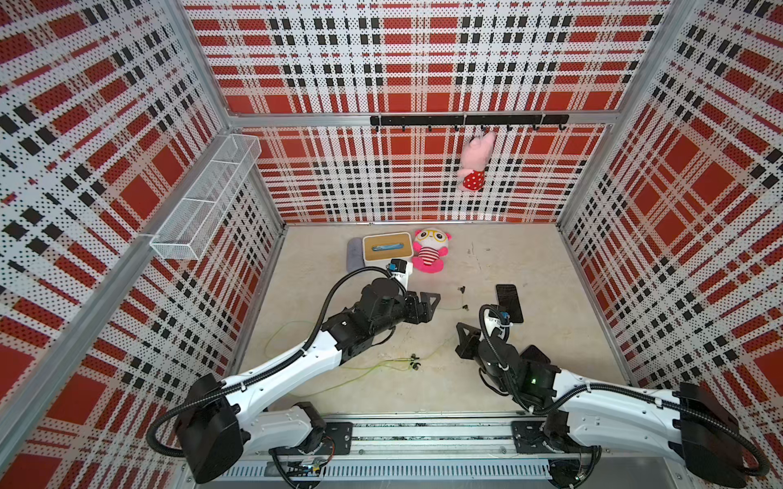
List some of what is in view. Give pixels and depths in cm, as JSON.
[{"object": "white-edged smartphone", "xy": [504, 291], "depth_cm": 99.4}, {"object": "black hook rail", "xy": [401, 121], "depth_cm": 90.1}, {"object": "pink pig plush hanging", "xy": [476, 152], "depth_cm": 92.7}, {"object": "metal base rail", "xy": [358, 448], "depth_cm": 73.9}, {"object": "pink owl plush toy", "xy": [431, 244], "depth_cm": 108.4}, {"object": "white wire mesh basket", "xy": [186, 236], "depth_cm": 69.3}]
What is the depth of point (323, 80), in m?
0.839
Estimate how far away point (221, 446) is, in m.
0.392
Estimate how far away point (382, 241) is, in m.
1.109
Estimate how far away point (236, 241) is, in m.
0.985
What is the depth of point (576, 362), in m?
0.883
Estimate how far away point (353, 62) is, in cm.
80.9
